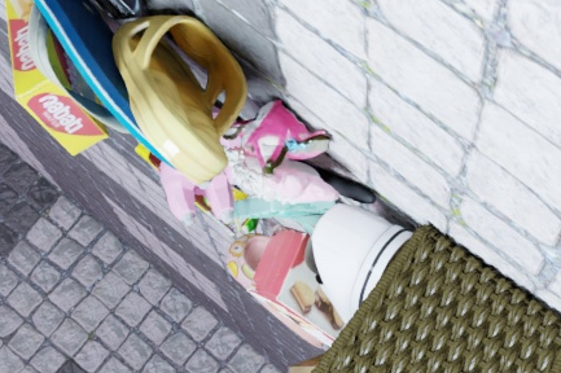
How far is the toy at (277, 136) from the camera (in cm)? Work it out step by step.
Opposite edges: (259, 109), (324, 153)
True size across the line of sight ≈ 6.5 cm
Apparent size = √((324 − 259)² + (153 − 109)²) = 78 px
Focal length ≈ 1190 px
Distance = focal length × true size ÷ apparent size = 1190 × 6.5 ÷ 78 = 99.2 cm
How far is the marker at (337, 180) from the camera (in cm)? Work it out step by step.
Opposite edges: (305, 163), (377, 201)
True size across the line of sight ≈ 7.3 cm
Apparent size = √((377 − 305)² + (201 − 163)²) = 81 px
Distance = focal length × true size ÷ apparent size = 1190 × 7.3 ÷ 81 = 107.2 cm
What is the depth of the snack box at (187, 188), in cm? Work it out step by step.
Opposite edges: (135, 146), (254, 229)
True size across the line of sight ≈ 16.3 cm
Apparent size = √((254 − 135)² + (229 − 146)²) = 145 px
Distance = focal length × true size ÷ apparent size = 1190 × 16.3 ÷ 145 = 133.8 cm
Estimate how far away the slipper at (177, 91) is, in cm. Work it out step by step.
Opposite edges: (187, 15), (187, 178)
True size across the line of sight ≈ 13.2 cm
Apparent size = 178 − 15 = 163 px
Distance = focal length × true size ÷ apparent size = 1190 × 13.2 ÷ 163 = 96.4 cm
